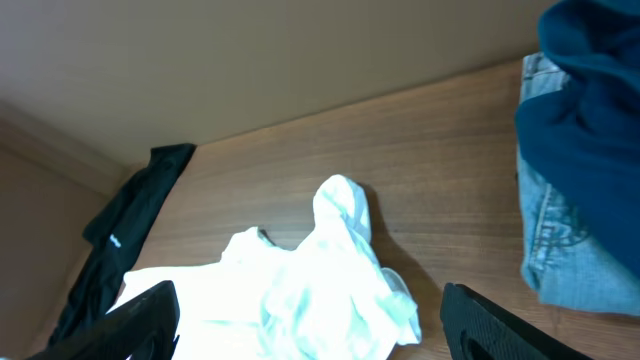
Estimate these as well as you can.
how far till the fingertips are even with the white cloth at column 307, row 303 20 cm
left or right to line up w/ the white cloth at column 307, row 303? left
